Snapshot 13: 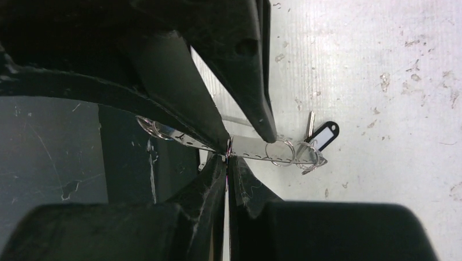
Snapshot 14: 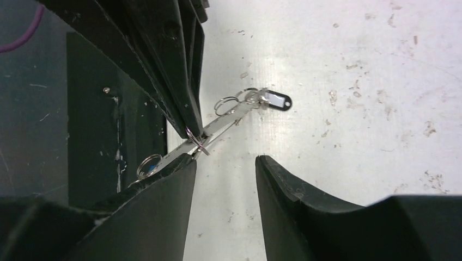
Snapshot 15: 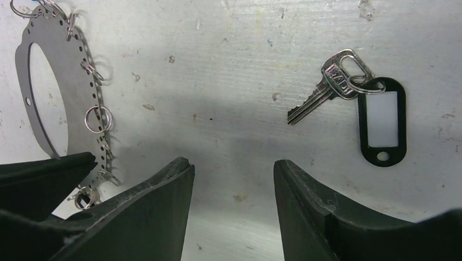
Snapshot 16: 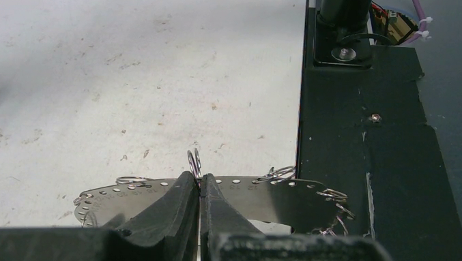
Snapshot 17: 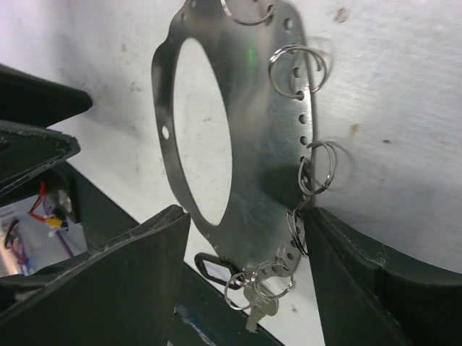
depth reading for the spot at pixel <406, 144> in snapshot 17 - 109 millimeters
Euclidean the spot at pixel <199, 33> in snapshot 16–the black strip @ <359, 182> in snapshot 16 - 306 millimeters
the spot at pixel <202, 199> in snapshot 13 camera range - 80 millimeters
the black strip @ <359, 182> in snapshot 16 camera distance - 286 millimeters
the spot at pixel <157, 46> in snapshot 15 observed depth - 197 millimeters
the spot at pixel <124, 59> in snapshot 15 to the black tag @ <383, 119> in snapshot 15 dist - 180 millimeters
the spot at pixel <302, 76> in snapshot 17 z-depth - 128 millimeters
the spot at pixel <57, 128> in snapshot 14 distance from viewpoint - 323 millimeters
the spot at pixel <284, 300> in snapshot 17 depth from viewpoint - 186 millimeters
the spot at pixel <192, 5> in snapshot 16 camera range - 502 millimeters
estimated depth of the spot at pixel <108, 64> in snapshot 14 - 327 millimeters
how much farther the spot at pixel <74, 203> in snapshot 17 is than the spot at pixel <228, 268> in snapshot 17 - 175 millimeters
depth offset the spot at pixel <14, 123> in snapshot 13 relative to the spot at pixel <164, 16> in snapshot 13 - 306 millimeters
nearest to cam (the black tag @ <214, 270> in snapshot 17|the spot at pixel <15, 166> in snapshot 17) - the spot at pixel <15, 166> in snapshot 17
